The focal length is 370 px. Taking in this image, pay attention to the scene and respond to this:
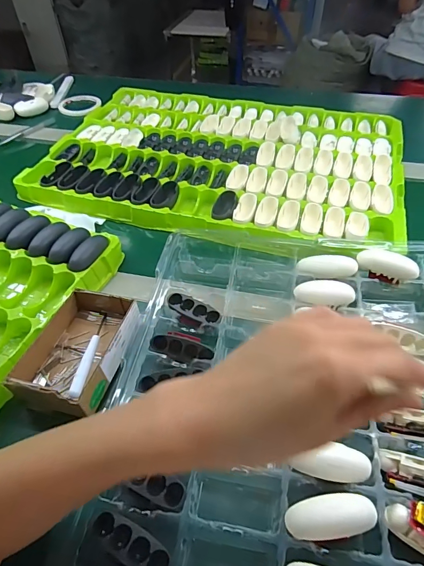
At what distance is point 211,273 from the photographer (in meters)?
0.452

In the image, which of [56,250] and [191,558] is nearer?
[191,558]

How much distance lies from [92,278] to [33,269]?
0.072 metres

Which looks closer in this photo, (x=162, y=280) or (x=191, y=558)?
(x=191, y=558)

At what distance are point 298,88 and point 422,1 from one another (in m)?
0.624

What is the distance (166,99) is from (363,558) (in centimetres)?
82.2

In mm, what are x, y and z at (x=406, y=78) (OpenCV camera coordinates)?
(884, -928, 1699)

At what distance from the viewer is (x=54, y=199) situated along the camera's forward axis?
57.7cm

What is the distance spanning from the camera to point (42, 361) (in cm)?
38.6

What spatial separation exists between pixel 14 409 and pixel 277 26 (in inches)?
98.49

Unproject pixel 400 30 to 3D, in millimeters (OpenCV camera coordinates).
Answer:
(841, -1128, 1667)

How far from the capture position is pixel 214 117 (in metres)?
0.722

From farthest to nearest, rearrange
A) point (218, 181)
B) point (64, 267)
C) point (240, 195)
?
1. point (218, 181)
2. point (240, 195)
3. point (64, 267)

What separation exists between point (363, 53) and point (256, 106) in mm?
1460

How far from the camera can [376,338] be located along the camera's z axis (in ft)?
0.609

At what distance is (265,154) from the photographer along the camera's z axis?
2.080ft

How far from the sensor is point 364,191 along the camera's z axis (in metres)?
0.561

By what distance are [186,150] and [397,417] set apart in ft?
1.755

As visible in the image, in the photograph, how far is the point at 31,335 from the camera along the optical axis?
1.238 feet

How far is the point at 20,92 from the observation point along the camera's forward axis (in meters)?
0.815

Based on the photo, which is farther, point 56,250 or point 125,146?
point 125,146

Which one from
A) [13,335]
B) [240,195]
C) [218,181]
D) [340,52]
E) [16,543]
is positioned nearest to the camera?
[16,543]

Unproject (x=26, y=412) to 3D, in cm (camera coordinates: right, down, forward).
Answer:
(-18.7, 13.1, 37.7)
